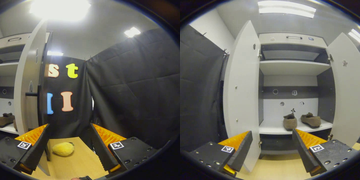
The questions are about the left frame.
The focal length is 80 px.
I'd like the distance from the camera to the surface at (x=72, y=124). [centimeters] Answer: Approximately 109.4cm.
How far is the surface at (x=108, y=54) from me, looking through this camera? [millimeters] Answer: Its depth is about 988mm.
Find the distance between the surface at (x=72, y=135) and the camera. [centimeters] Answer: It's about 104.2cm away.
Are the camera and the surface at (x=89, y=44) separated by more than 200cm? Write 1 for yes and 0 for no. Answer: 0
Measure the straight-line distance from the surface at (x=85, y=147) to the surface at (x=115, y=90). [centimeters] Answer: It comes to 73.9cm.
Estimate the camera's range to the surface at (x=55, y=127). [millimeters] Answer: Its depth is about 949mm.
